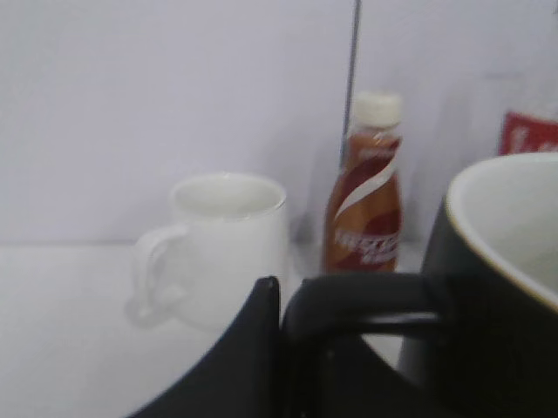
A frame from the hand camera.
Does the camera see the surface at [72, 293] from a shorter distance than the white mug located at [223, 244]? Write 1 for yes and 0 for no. 0
